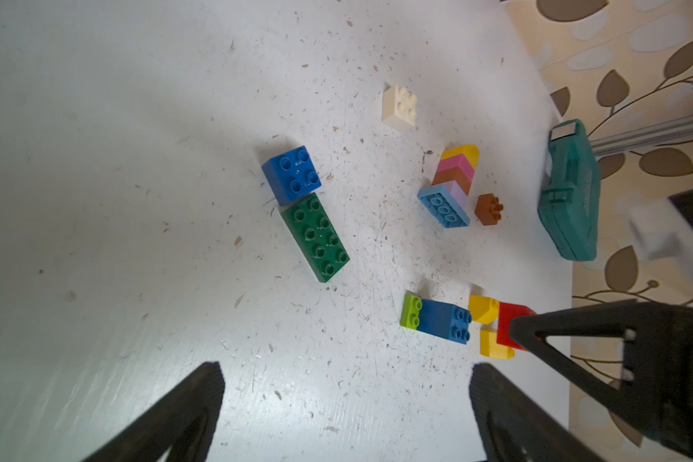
Where does the blue brick at (290, 172) sit relative to the end effector, in its frame, along all three axes? Measure in inches. Answer in a sentence. -> The blue brick at (290, 172) is 2 inches left, 2 inches up and 5 inches forward.
Where does the green brick at (305, 217) sit relative to the end effector, in its frame, along all three axes? Measure in inches. Answer in a sentence. -> The green brick at (305, 217) is 1 inch left, 0 inches up and 5 inches forward.
